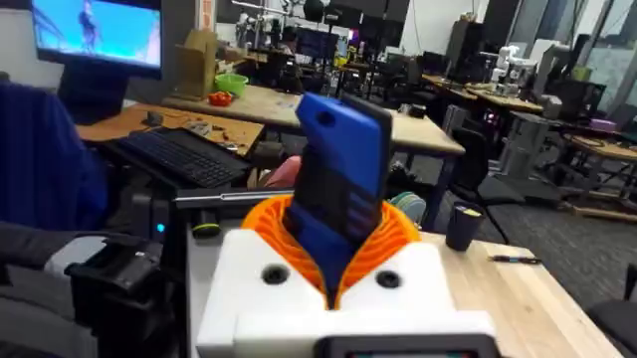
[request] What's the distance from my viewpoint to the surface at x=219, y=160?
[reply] I'd say 1.06 metres.
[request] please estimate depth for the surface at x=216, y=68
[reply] Depth: 2.26 metres.
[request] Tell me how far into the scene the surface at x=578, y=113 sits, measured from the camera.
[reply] The surface at x=578, y=113 sits about 3.73 metres away.
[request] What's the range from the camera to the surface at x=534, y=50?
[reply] It's roughly 4.70 metres from the lens.
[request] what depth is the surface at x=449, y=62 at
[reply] 5.15 metres, roughly.
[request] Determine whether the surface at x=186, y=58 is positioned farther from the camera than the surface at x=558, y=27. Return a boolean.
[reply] False
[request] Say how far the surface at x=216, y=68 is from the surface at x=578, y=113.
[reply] Roughly 3.60 metres.
